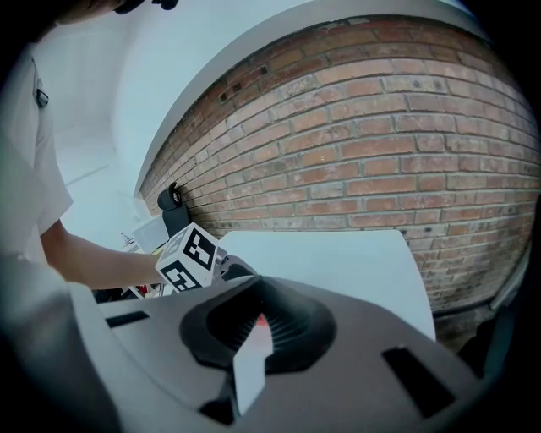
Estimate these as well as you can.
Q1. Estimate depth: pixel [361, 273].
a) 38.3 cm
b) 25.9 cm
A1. b

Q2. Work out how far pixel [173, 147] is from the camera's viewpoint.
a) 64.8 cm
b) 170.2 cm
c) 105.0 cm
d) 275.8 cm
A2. a

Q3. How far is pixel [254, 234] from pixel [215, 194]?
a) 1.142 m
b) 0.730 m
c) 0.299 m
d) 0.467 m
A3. c

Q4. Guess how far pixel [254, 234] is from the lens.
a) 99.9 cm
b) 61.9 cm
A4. b

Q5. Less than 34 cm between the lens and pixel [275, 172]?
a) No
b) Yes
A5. a

